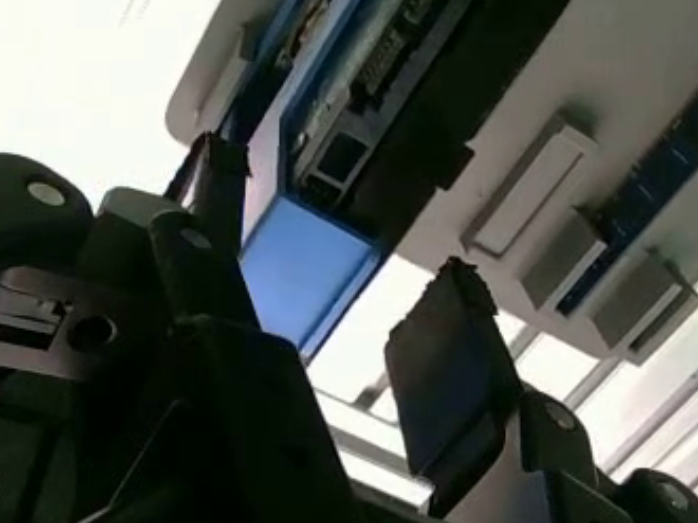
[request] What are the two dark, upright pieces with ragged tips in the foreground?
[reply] They are the fingers of the gripper.
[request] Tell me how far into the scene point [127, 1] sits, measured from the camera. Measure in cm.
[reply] About 28.0 centimetres.
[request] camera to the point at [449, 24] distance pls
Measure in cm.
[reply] 13.6 centimetres or so.
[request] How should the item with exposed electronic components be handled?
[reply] Gently, by its edges.
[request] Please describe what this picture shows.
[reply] A dark two-fingered gripper is seen close up at a tilted angle, with a blue-framed holder containing what appears to be a circuit board, pale surfaces with raised blocks, and bright areas beyond it.
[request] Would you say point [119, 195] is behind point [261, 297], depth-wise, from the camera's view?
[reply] no
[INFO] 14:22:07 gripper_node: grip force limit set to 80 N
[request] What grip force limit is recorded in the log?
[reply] 80 N
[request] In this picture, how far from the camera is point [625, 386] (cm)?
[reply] 37.5 centimetres or so.
